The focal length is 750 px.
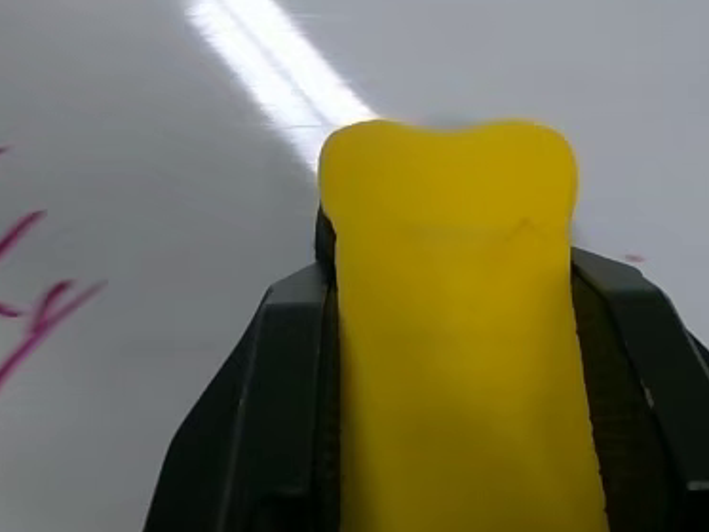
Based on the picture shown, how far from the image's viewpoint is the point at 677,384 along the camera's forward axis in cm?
6.9

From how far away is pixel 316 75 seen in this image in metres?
0.126

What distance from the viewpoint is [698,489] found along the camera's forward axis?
0.203 ft

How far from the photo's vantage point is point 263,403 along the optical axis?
0.229 ft

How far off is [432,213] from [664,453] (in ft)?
0.126

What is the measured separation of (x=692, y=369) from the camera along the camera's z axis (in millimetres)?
71

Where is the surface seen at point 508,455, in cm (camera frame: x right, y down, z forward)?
(1.6, 1.9, 7.8)

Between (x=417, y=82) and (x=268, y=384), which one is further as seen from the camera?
(x=417, y=82)

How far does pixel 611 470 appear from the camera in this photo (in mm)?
75

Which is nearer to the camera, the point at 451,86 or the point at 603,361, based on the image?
the point at 603,361

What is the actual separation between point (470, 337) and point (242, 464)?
3.1 cm

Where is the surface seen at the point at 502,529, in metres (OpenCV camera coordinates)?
(0.015, 0.026, 0.076)

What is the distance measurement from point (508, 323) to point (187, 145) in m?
0.066

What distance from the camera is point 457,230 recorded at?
0.295 feet

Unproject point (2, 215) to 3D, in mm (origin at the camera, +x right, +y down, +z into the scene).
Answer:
(-58, -8, 124)

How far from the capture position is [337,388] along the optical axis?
8.0 centimetres

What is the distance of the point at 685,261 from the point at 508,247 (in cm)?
4.6

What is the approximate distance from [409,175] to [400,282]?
15 millimetres

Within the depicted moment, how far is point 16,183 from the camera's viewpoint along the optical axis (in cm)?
12.5

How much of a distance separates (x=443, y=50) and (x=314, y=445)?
0.269 feet
